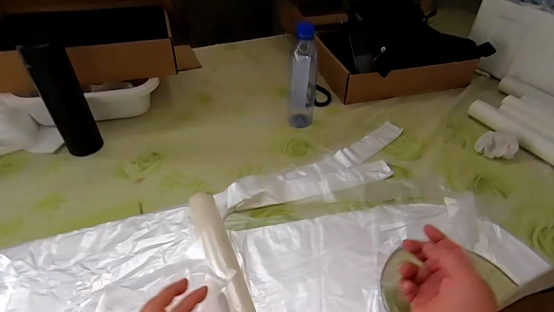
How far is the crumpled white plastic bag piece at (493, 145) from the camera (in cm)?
64.1
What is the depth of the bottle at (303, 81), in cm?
67.6
